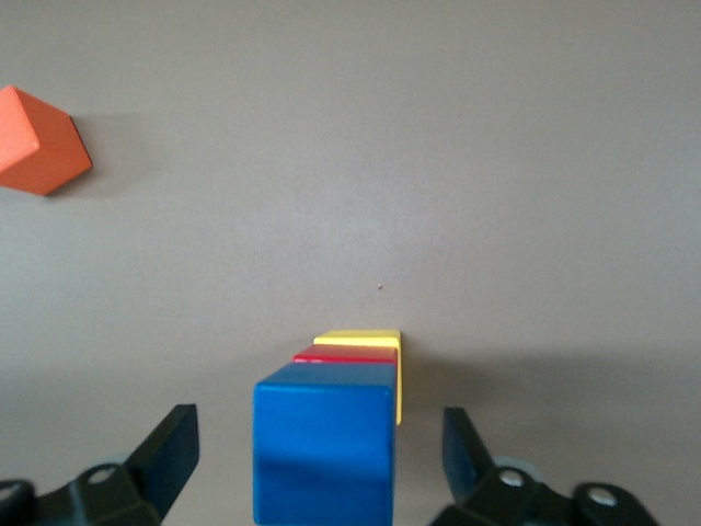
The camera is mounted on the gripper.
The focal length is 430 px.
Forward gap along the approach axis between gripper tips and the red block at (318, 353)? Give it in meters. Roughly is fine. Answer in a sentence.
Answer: In the gripper's forward direction, the gap from the tips to the red block at (318, 353) measures 0.04 m.
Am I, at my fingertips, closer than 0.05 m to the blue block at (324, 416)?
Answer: Yes
